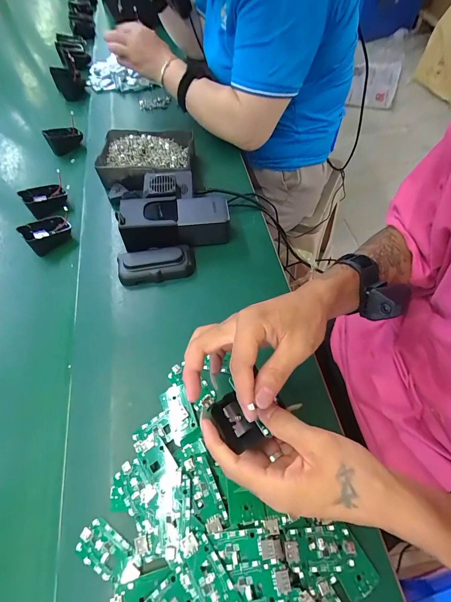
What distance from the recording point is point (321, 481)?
0.680 feet

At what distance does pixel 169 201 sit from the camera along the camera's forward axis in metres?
0.43

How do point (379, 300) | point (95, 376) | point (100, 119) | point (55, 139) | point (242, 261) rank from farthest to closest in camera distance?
point (100, 119) → point (55, 139) → point (242, 261) → point (95, 376) → point (379, 300)

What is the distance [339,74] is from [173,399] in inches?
26.07

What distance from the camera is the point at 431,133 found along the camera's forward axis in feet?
5.25

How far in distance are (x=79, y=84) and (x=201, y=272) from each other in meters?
0.68

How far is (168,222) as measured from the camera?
0.41 metres

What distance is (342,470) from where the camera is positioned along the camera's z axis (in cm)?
20.6

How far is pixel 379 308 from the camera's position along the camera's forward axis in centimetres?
30.0

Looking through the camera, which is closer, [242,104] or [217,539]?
[217,539]

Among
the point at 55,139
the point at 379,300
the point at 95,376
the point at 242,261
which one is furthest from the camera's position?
the point at 55,139

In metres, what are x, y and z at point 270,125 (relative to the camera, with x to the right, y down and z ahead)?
(0.083, -0.327, 0.550)

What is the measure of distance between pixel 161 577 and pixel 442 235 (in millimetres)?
411

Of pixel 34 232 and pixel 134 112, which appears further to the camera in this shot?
pixel 134 112

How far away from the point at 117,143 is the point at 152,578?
611mm

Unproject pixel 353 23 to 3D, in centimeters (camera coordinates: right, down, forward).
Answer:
(22.0, -47.8, 50.8)

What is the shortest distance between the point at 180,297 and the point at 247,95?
1.257ft

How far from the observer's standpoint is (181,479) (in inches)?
10.73

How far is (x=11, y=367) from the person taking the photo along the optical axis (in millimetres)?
432

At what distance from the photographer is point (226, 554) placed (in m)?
0.25

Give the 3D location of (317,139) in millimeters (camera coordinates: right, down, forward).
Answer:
(204, -358, 654)

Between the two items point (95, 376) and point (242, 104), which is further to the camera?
point (242, 104)

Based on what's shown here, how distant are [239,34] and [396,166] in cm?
143.1
